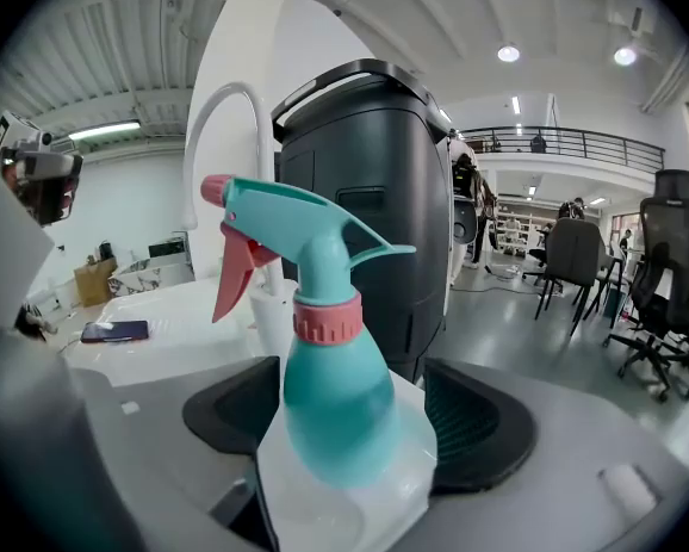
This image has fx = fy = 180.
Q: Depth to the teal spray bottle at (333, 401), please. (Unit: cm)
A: Approximately 6.9 centimetres
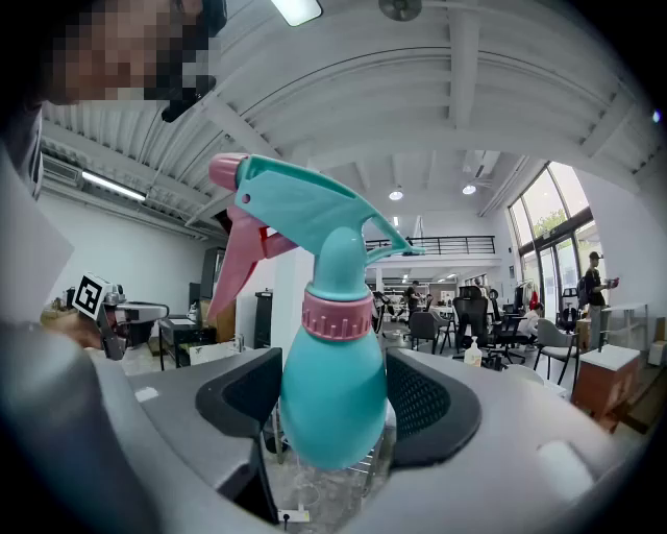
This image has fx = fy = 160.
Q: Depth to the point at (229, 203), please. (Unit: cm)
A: Approximately 211.9 centimetres
